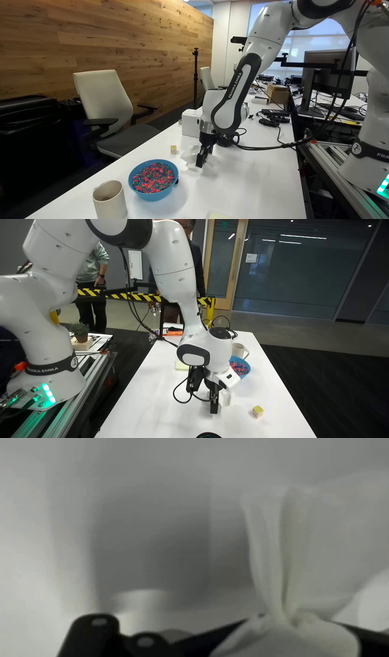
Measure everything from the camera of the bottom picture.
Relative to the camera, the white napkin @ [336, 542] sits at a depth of 14.9 cm.
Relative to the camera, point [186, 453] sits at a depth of 14.0 cm.
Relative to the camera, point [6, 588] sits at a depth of 15.2 cm.
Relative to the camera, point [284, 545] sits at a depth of 14.4 cm.
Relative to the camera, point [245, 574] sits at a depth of 15.9 cm.
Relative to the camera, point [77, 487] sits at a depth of 14.0 cm.
